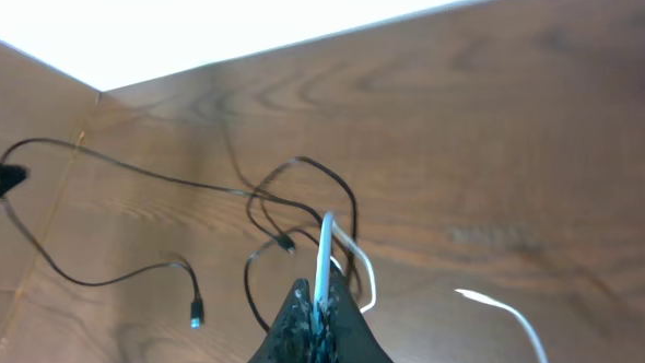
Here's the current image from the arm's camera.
**Question:** So which is further, the spot at pixel 337,35 or the spot at pixel 220,126?
**Answer:** The spot at pixel 220,126.

**Question:** need distance the spot at pixel 337,35 to the spot at pixel 341,161
**Answer:** 0.226 meters.

**Question:** Guess how far the spot at pixel 221,273 is from the lens.
**Answer:** 0.551 meters.

**Question:** is the spot at pixel 132,3 behind the spot at pixel 341,161 depth-wise
True or false?
**Answer:** True.

